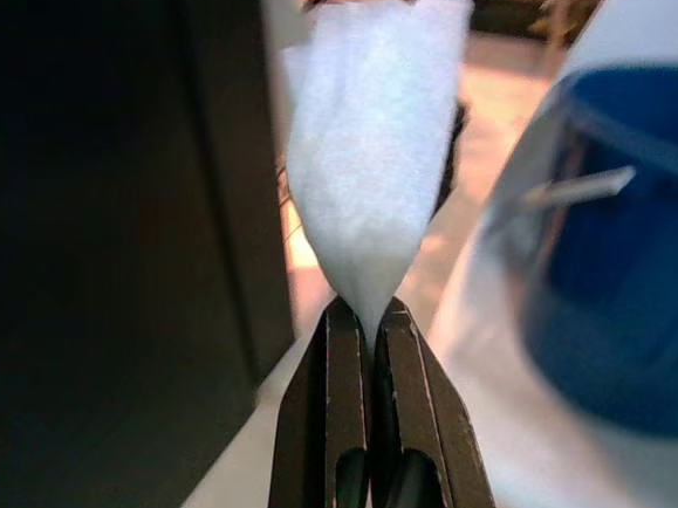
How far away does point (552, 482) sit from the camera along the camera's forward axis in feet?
1.319

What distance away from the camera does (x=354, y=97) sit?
0.350 feet

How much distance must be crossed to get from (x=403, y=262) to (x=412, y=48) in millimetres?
56

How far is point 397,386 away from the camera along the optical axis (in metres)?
0.074

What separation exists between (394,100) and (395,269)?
0.041m

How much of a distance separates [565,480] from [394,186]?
1.340 ft

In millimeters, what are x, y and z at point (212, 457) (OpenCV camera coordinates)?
(-213, 341, 808)

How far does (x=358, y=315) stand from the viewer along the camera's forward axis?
88 mm

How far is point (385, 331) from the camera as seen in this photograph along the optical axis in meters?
0.082

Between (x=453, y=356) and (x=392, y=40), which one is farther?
(x=453, y=356)

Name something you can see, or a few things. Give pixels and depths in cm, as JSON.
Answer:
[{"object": "white tissue", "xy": [367, 163], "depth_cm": 9.7}]

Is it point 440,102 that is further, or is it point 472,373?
point 472,373

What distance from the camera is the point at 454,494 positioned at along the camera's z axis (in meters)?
0.063

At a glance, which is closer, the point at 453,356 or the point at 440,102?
the point at 440,102

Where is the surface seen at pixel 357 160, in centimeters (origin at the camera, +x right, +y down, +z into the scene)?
(0.4, -1.9, 9.7)

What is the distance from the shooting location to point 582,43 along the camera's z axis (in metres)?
0.592

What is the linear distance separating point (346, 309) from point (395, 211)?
0.067 ft

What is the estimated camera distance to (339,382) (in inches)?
2.97
